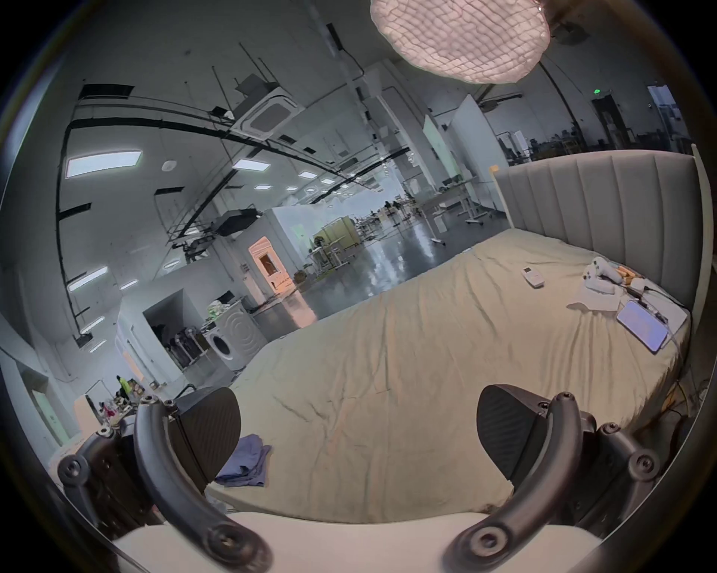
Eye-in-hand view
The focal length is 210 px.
Q1. Checking: how far is the surface at 371,199 from my camera right now? Give it in meters.
A1. 7.20

Q2. Based on this photo, what's the distance between the surface at 180,285 and the surface at 334,183? Give it in meters.
A2. 6.67

Q3. Which is closer: the surface at 180,285, the surface at 310,199?
A3. surface at 180,285

Q4. What's the straight distance from the surface at 235,337 over to the surface at 310,199? Give it in meters.
A4. 6.46

Q5. Now find how far the surface at 201,301 is from the surface at 371,199. Give it in meters.
A5. 7.06

Q6. Along the viewing direction, how far away is the surface at 201,301? Give it in meters.
A6. 6.10

Q7. In this picture, how far from the camera is the surface at 235,337? Give it in meters.
A7. 2.57

Q8. Estimate the camera's range to the surface at 334,183. Give it in meters.
A8. 7.32

